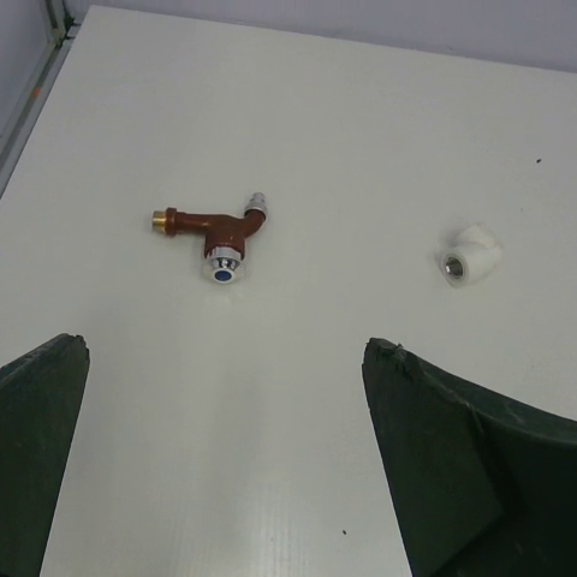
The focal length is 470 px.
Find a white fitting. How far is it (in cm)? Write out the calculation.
Location: (473, 255)
Edge pixels: (445, 276), (495, 237)
Size in the image = √((495 − 445)² + (276 − 237)²) = 63 px
Physical size ≈ 5.8 cm
Depth = focal length × physical size ÷ size in the image = 470 × 5.8 ÷ 63 = 43.3 cm
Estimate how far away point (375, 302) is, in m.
0.44
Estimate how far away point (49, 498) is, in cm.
12.0
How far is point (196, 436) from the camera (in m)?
0.37
